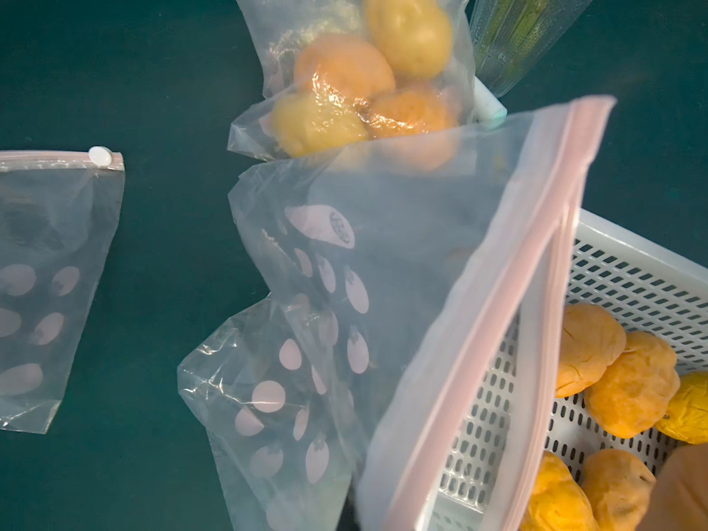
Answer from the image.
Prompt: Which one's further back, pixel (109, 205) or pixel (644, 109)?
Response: pixel (644, 109)

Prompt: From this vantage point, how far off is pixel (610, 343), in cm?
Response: about 22.6 cm

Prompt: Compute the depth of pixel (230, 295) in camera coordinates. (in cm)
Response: about 26.7 cm

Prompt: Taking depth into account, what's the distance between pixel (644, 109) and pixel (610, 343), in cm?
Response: about 30.2 cm

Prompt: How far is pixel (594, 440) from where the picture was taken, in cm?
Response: about 25.8 cm

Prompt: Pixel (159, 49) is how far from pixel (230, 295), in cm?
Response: about 23.6 cm

